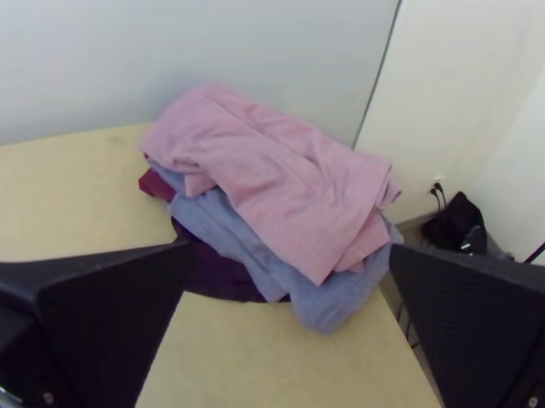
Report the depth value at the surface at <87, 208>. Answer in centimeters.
38.9 centimeters
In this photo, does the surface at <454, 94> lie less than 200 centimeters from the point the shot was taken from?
yep
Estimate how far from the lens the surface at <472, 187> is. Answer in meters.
1.464 meters
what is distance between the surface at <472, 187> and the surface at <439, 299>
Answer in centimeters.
173.6 centimeters
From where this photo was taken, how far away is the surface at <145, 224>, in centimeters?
38.9 centimeters
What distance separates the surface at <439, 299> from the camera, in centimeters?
7.3 centimeters
